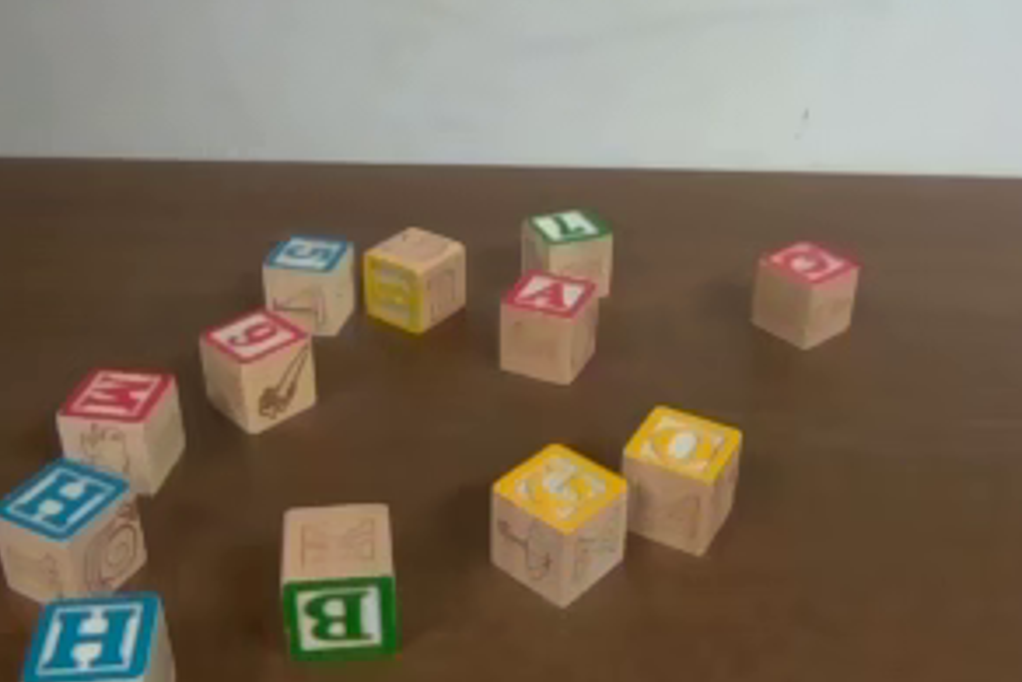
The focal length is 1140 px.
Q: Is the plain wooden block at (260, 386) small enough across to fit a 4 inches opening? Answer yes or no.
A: yes
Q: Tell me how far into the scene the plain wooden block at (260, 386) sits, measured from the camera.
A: around 15.6 inches
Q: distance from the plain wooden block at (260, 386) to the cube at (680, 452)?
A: around 5.8 inches
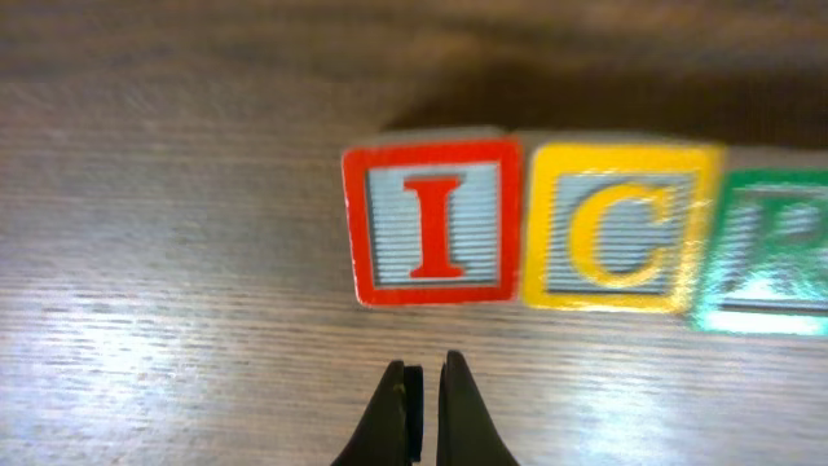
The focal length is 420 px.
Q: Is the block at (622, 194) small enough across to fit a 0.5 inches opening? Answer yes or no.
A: no
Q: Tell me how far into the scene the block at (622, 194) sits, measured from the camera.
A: around 2.7 inches
